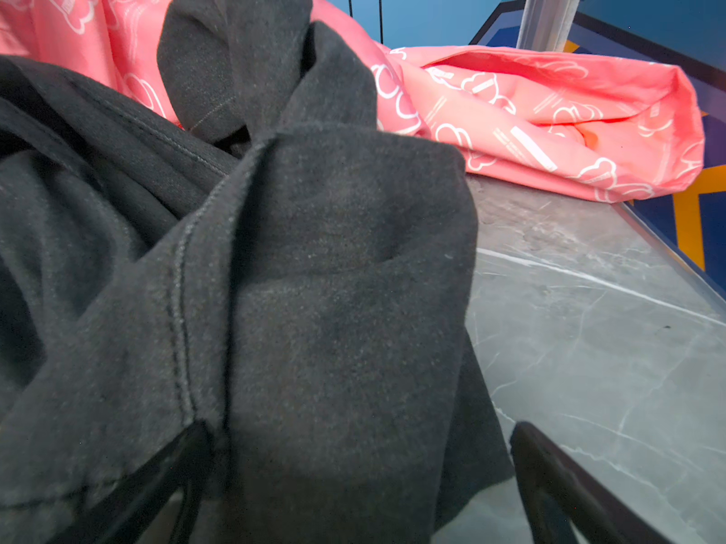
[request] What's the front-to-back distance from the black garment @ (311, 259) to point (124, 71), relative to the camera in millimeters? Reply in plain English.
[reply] Depth difference is 119 millimetres.
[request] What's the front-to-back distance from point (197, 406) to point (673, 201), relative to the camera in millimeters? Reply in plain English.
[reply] Depth difference is 171 millimetres.
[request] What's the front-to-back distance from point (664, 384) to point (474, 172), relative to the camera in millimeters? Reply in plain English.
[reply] Depth difference is 99 millimetres.
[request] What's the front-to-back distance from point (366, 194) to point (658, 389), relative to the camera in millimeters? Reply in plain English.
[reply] Depth difference is 76 millimetres.
